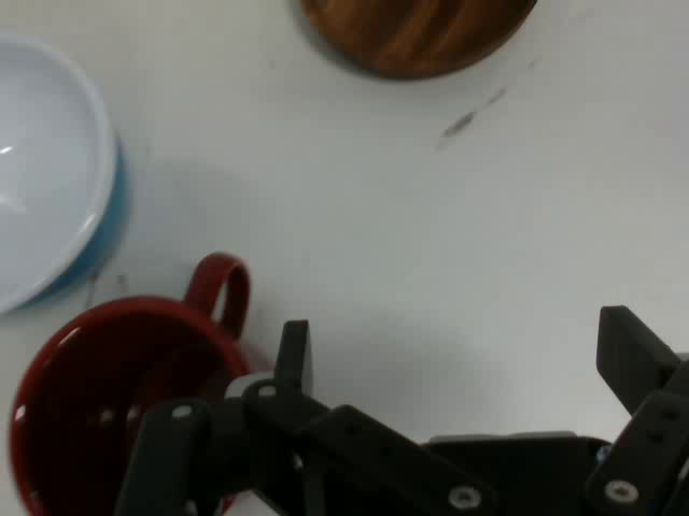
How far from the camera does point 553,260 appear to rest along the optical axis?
1.076ft

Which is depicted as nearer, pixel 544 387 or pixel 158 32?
pixel 544 387

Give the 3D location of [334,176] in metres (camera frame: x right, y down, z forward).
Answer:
(-0.006, -0.043, 0.350)

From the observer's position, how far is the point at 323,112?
14.13 inches

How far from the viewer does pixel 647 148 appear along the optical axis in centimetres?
33.6

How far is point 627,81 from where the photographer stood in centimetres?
34.5

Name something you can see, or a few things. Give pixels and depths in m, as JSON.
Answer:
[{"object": "red mug", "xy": [92, 403], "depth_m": 0.294}]

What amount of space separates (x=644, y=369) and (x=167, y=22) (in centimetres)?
32.6

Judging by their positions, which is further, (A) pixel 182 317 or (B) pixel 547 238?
(B) pixel 547 238

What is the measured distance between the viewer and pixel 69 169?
0.36 metres

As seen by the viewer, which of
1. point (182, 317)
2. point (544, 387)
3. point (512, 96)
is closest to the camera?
point (182, 317)

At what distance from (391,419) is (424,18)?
218 mm

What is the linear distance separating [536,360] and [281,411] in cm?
21.9

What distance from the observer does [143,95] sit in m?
0.37

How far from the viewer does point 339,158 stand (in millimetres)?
352

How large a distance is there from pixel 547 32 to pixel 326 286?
0.598ft

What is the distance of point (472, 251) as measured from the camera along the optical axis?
333mm

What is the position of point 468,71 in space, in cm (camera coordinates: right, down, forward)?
(6.7, -10.1, 35.5)
